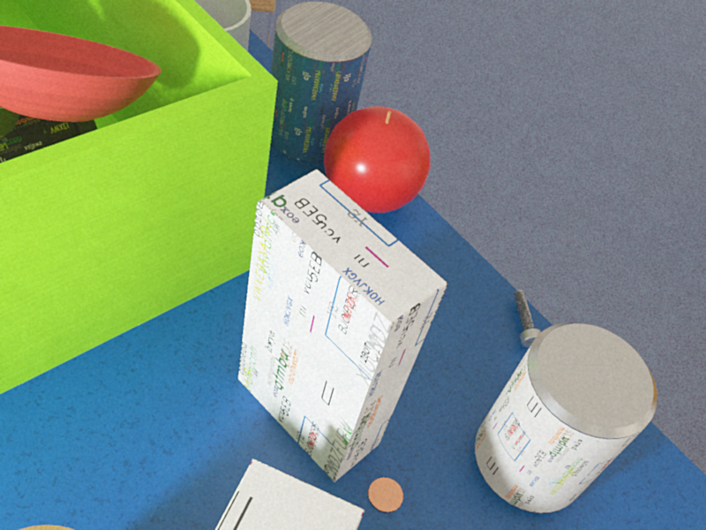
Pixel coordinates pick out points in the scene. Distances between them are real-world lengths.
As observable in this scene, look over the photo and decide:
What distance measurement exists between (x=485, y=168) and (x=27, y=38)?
1669 millimetres

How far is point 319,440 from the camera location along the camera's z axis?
46.4 centimetres

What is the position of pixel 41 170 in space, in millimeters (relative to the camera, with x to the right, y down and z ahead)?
(-151, -45, 377)

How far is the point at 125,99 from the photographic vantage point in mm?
448

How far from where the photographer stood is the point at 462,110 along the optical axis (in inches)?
86.87

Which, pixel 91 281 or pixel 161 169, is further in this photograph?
pixel 91 281

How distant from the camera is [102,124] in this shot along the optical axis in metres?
0.637

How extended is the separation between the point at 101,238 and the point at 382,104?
179.1cm

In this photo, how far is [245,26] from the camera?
0.619 meters

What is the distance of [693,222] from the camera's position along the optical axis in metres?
2.073

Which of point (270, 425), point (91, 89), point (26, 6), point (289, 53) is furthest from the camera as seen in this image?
point (26, 6)

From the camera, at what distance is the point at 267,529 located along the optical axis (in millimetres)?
379

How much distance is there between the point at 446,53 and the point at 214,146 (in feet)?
6.693

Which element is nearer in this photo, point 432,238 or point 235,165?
point 235,165

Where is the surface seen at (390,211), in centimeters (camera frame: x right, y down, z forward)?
(3.1, -4.3, 63.3)

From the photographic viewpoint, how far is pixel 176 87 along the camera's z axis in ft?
1.731

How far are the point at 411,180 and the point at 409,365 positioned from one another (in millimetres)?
202
